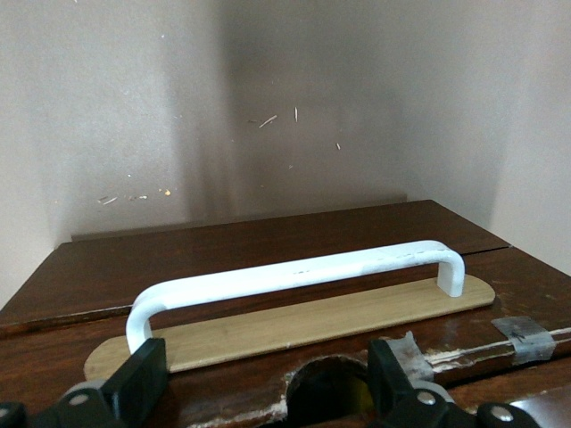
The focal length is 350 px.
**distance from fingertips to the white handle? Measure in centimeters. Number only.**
4.5

